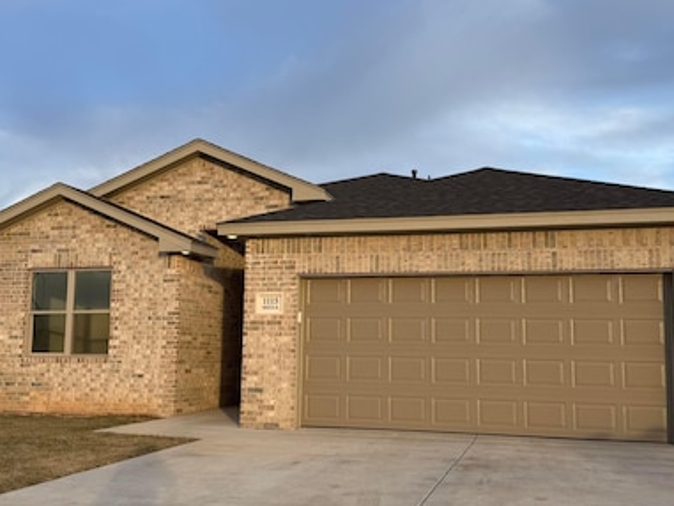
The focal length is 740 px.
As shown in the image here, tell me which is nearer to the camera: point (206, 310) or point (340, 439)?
point (340, 439)

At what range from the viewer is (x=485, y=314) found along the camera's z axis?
11.3m

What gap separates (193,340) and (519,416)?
6687 mm

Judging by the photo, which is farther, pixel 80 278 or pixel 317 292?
pixel 80 278

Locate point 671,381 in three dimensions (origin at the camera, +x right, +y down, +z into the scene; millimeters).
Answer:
(4750, 1825, 10465)

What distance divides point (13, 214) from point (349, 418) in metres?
8.16

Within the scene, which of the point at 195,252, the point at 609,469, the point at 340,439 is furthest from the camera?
the point at 195,252

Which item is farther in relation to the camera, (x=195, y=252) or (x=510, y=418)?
(x=195, y=252)

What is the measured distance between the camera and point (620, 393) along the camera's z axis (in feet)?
34.9

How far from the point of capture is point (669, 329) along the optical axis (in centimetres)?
1059

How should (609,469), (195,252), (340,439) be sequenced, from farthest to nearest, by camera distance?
1. (195,252)
2. (340,439)
3. (609,469)

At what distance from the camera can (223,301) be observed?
16143mm

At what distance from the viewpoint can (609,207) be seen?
10.7 m

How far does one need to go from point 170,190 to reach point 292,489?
39.1 ft

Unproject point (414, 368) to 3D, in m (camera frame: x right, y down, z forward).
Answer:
(1.22, 1.82, 11.53)

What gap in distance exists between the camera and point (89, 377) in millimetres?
14229

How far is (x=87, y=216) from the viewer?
579 inches

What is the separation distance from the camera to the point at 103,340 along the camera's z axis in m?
14.4

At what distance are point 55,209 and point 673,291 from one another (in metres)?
11.5

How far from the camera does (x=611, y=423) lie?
1065cm

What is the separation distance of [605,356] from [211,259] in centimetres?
812

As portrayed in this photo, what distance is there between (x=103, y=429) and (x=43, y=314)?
3.86 metres

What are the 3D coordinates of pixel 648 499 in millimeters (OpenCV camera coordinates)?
(2898, 2299, 6844)
